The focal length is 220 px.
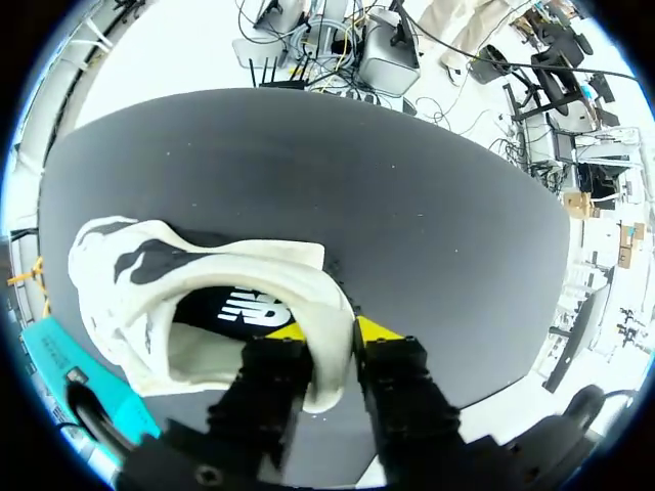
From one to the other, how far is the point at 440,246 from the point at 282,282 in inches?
6.43

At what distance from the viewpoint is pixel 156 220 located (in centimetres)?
15.7

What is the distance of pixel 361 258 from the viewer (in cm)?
18.5

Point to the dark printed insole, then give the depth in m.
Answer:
(241, 307), 0.135 m

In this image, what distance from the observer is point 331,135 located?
0.563 ft

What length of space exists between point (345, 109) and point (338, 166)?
5.7 centimetres

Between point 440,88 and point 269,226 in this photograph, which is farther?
point 440,88

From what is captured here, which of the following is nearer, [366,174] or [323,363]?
[323,363]

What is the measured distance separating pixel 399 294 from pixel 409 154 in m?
0.13

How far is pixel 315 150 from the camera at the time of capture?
171 mm

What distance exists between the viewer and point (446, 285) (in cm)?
20.0

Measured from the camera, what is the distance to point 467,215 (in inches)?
7.71

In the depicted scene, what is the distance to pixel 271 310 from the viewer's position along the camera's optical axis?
136 millimetres

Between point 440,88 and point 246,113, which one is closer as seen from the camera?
point 246,113

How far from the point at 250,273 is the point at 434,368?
249mm

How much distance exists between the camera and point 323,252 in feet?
0.58

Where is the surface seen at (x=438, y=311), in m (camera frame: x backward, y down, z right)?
(-0.202, 0.076, 0.114)

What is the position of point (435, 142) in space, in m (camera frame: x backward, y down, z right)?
(-0.184, -0.099, 0.104)
